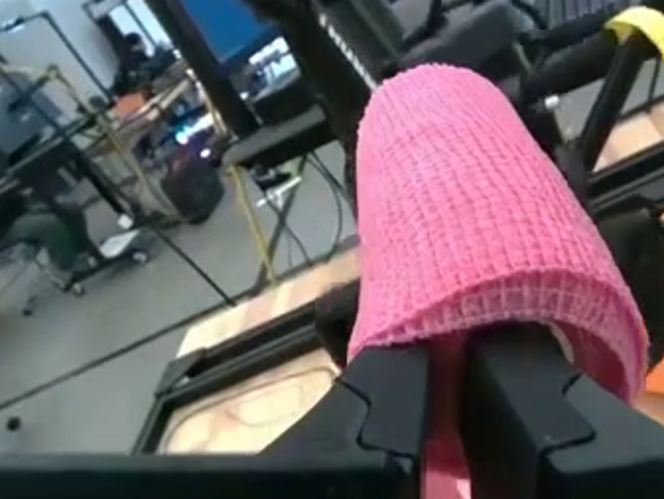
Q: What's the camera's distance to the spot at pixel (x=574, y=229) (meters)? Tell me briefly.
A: The camera sees the spot at pixel (x=574, y=229) at a depth of 0.097 m.
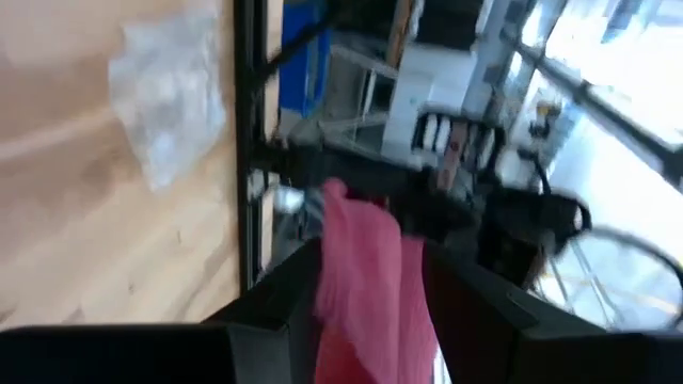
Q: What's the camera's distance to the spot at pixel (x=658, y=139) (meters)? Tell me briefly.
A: The camera sees the spot at pixel (x=658, y=139) at a depth of 2.064 m.
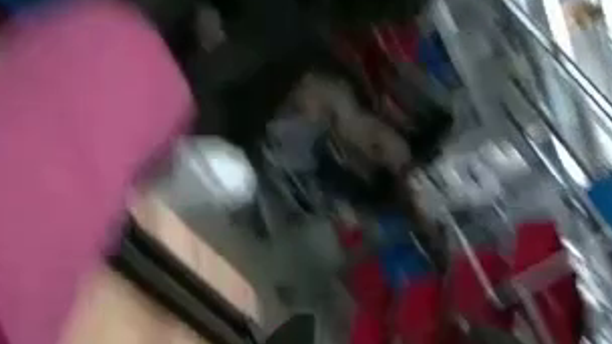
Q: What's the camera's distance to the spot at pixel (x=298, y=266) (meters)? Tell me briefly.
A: The camera sees the spot at pixel (x=298, y=266) at a depth of 3.888 m.
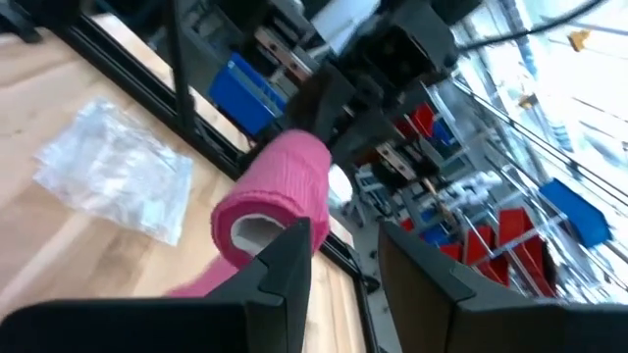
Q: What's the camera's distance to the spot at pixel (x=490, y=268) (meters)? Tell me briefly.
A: The camera sees the spot at pixel (x=490, y=268) at a depth of 2.784 m.
